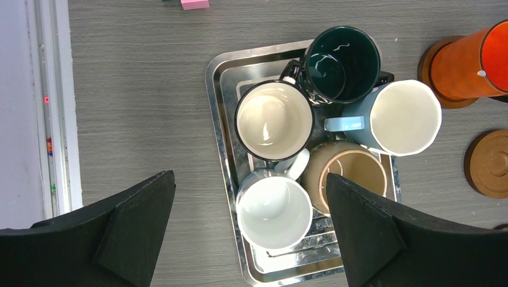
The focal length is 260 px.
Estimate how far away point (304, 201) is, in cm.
30.5
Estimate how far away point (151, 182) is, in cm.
12.1
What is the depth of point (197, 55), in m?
0.365
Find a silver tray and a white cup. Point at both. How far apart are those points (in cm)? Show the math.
Silver tray: at (238, 69), depth ~ 37.0 cm
White cup: at (274, 205), depth ~ 37.8 cm
Difference across the image ~ 20.4 cm
Depth difference = 37.8 - 37.0 = 0.8 cm
Total distance = sqrt(difference across the image**2 + depth difference**2) = sqrt(20.4**2 + 0.8**2) = 20.4 cm
